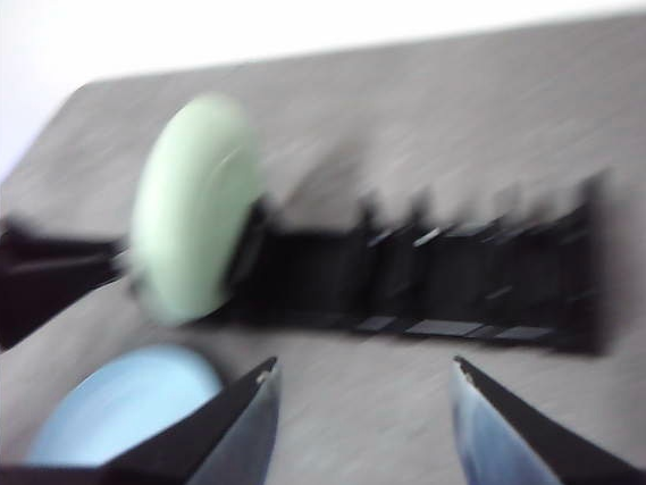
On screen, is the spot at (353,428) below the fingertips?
yes
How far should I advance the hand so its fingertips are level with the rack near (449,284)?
29.6 cm
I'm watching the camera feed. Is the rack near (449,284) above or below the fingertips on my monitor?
above
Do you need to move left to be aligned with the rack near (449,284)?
no
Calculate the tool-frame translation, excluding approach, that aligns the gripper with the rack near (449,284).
7.3 cm right / 10.0 cm down
